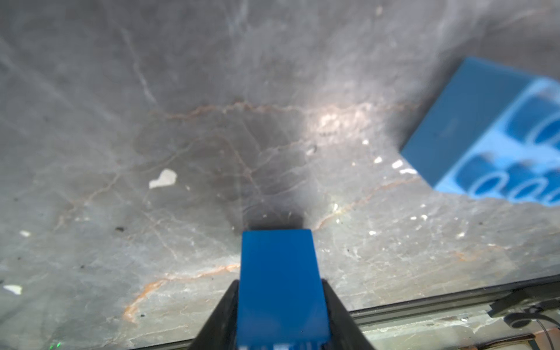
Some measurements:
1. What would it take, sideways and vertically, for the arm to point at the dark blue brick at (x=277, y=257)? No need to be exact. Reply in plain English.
0 cm to the left and 2 cm up to line up with the dark blue brick at (x=277, y=257).
